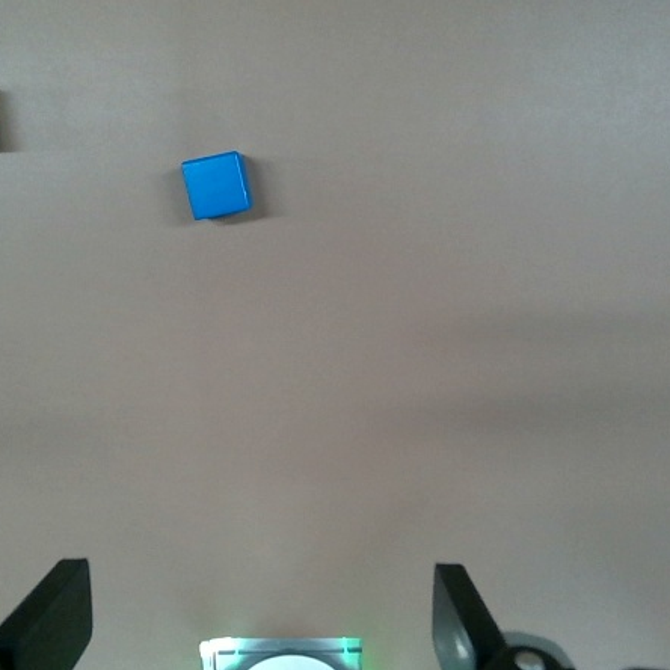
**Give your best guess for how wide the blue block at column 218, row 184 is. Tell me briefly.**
The blue block at column 218, row 184: about 52 mm.

